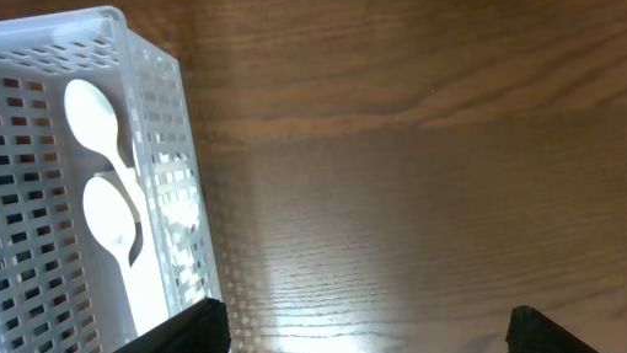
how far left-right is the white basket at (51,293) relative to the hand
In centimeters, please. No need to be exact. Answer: My estimate is 23 cm left.
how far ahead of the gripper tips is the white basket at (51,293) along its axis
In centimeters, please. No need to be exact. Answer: Looks like 16 cm.
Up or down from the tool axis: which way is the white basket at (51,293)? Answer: Move down.
